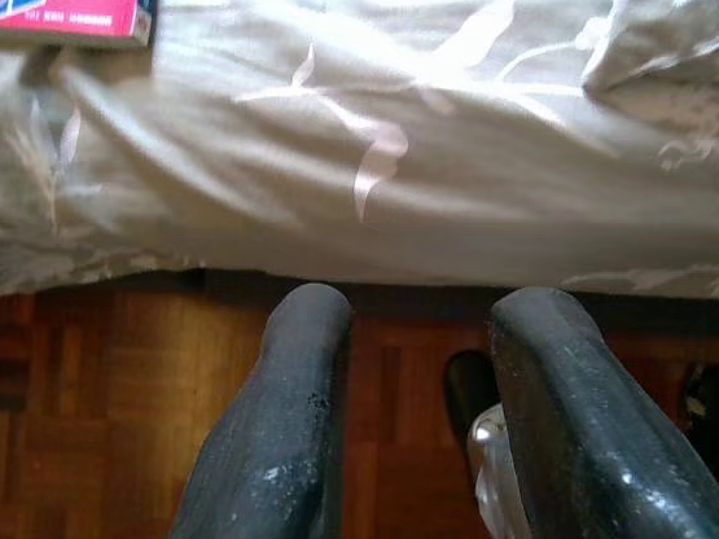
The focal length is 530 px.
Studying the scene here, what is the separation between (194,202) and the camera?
12.56 inches

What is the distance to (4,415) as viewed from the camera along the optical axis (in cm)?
82.2

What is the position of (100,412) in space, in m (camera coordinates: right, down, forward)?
(-0.384, 0.213, 0.792)

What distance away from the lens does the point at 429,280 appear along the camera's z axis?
0.392 m

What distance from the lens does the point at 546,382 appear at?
0.234 ft

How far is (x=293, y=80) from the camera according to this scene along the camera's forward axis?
292 mm

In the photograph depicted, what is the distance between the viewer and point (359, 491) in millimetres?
711

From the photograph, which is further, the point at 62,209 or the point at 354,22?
the point at 62,209

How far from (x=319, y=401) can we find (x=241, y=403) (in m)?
0.010

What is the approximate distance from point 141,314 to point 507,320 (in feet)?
2.564

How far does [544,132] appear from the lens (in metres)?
0.271

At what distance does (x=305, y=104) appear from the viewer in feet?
0.956

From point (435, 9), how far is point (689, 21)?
12.2 centimetres

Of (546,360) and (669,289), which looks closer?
(546,360)

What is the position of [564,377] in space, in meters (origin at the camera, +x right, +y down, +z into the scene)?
(0.027, 0.014, 0.068)

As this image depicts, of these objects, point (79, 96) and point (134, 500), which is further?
point (134, 500)

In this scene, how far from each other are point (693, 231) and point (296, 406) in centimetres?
30.1

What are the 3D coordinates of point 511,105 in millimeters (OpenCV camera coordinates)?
(79, -85, 271)

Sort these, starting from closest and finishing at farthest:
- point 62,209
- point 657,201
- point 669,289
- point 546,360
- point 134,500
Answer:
point 546,360 < point 657,201 < point 62,209 < point 669,289 < point 134,500

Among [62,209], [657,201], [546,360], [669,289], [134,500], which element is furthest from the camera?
[134,500]

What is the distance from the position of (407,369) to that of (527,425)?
64.0 cm

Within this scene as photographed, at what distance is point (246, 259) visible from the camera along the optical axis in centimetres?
39.5

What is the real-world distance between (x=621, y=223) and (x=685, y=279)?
126mm
